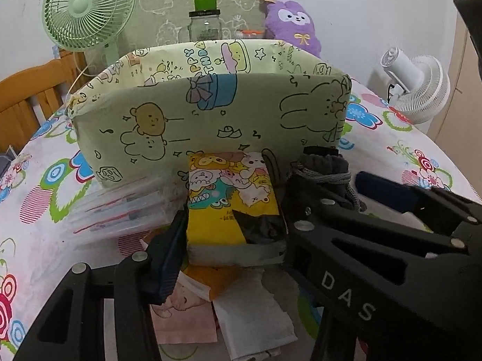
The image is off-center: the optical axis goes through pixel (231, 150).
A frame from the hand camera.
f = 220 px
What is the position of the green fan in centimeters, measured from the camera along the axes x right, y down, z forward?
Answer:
-27.0, -26.3, 27.4
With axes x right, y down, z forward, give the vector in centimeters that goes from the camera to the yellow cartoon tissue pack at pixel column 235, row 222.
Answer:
0.0, 2.8, 9.5
